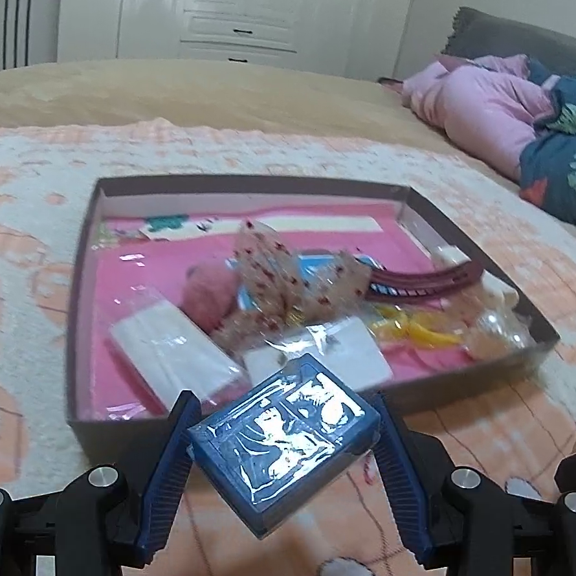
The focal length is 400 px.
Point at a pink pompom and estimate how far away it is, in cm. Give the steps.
Pixel: (212, 282)
Endpoints: (188, 274), (232, 311)
Size in the image = √((232 − 188)² + (311 − 274)²) = 57 px
Actual size ≈ 3.3 cm
Depth = focal length × actual size / size in the image = 400 × 3.3 / 57 = 23.2 cm
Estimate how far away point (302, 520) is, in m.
0.15
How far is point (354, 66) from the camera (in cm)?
248.5
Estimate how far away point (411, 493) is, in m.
0.08
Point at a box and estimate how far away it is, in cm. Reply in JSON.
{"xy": [129, 195], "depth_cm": 30.3}
